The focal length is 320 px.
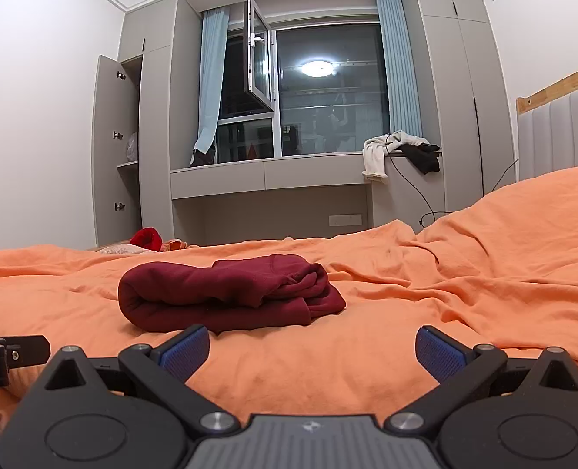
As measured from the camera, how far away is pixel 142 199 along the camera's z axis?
2.212m

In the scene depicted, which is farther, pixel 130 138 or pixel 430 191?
pixel 130 138

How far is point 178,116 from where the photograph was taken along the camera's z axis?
2.248 meters

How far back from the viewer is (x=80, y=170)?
1.915m

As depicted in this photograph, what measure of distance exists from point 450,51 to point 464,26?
27.7 cm

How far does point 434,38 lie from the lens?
173.8cm

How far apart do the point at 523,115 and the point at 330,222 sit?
5.353 ft

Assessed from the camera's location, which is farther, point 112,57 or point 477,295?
point 112,57

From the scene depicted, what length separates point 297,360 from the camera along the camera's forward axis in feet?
0.768

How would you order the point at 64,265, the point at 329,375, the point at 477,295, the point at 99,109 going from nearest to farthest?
the point at 329,375 < the point at 477,295 < the point at 64,265 < the point at 99,109

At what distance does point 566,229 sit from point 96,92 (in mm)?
2719

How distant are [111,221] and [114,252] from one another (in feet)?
4.210

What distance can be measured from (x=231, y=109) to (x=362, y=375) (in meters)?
2.835

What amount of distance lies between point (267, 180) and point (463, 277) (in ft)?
5.830

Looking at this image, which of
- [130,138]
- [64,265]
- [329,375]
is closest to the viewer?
[329,375]

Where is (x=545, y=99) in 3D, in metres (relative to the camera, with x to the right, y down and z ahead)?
(1.148, -0.646, 1.033)

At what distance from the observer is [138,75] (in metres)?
2.402

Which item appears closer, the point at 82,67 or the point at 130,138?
the point at 82,67

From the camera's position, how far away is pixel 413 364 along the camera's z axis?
20.9cm

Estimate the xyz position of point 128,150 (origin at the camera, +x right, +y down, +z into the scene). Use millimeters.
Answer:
(-1335, -699, 2379)

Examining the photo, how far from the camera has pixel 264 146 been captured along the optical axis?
276.7cm

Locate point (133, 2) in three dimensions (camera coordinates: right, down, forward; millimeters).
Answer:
(-1423, -2071, 2068)

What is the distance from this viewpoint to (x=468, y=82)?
172.6 centimetres
